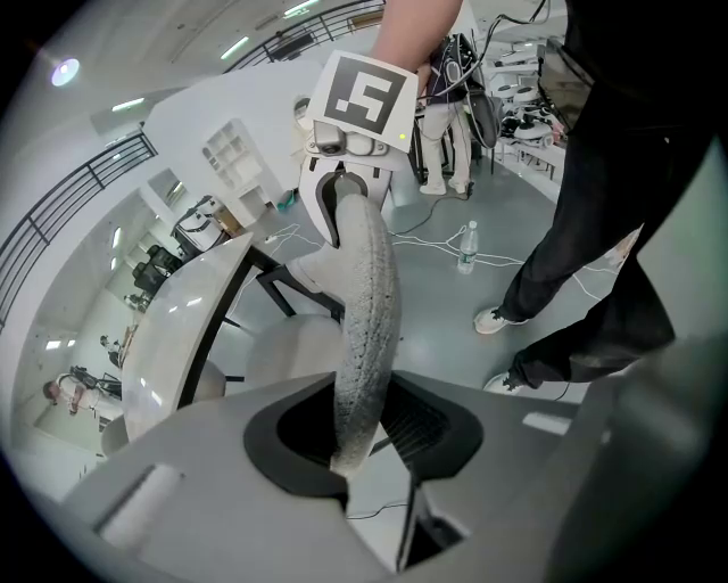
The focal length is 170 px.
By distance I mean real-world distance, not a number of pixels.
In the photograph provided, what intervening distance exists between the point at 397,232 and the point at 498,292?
837 mm

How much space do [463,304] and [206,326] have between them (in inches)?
40.03

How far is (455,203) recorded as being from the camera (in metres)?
1.291

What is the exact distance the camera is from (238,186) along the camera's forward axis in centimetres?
279.0

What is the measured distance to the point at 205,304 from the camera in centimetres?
27.1

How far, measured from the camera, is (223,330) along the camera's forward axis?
1.421m

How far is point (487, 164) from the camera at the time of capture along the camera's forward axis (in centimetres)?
152.7

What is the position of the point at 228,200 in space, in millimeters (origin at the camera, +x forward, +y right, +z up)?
(2766, -2658, 1768)

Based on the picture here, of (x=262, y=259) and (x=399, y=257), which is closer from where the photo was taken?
(x=262, y=259)

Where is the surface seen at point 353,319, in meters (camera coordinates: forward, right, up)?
(0.089, -0.003, -0.017)

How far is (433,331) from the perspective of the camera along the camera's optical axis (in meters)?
0.807

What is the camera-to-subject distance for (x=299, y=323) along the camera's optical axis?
1.679 ft

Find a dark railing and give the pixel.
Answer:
(67, 205)

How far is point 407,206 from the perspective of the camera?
1.475 m

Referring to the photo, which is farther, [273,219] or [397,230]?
[273,219]

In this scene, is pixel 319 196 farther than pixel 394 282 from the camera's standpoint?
Yes

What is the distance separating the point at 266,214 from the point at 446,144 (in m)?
3.187

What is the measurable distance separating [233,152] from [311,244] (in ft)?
9.485
